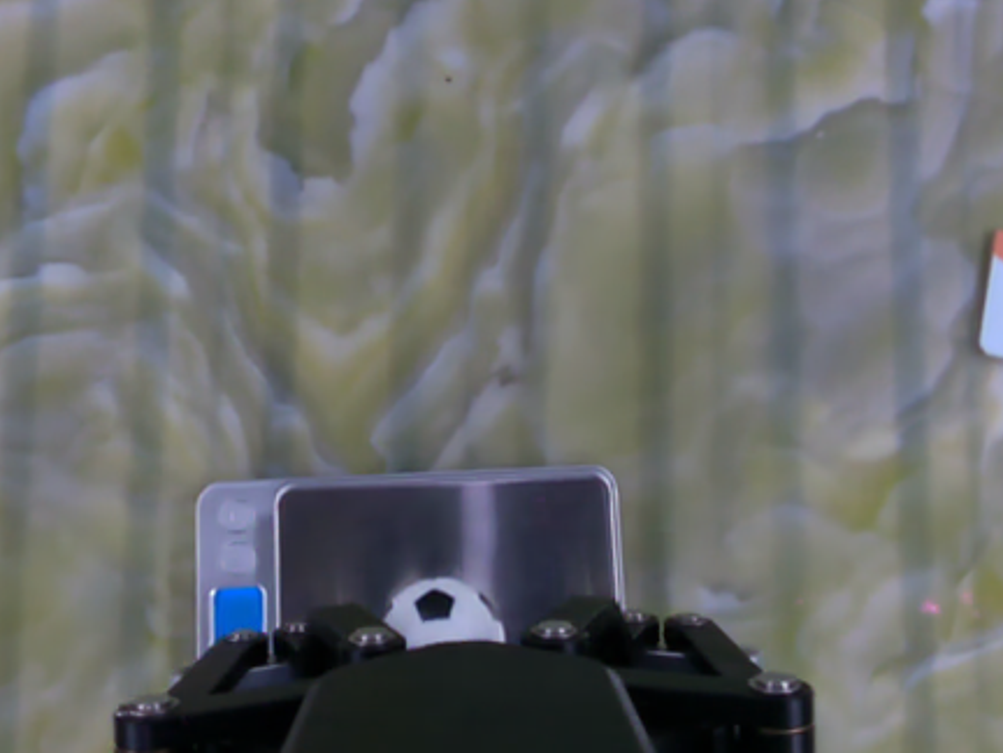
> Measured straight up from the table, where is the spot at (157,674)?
0.0 cm
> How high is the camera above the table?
32.9 cm
